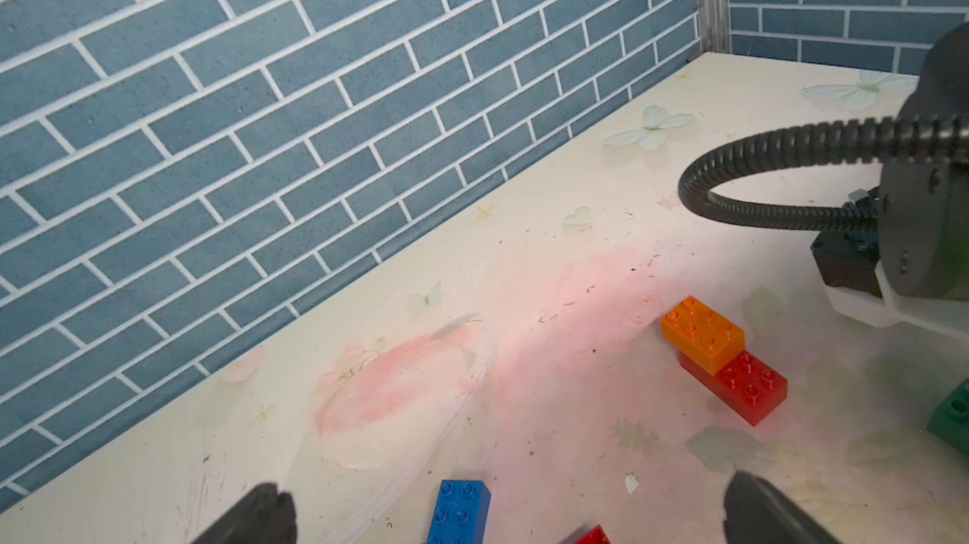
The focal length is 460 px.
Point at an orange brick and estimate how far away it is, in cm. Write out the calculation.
Pixel: (697, 329)
Opposite edges: (686, 356), (717, 314)
Size in pixels = sqrt((717 - 686)^2 + (356 - 314)^2) = 52 px
True size ≈ 3.5 cm
Distance = focal length * true size / size in pixels = 460 * 3.5 / 52 = 31.0 cm
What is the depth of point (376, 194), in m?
0.59
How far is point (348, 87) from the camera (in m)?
0.52
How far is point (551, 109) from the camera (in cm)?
66.6
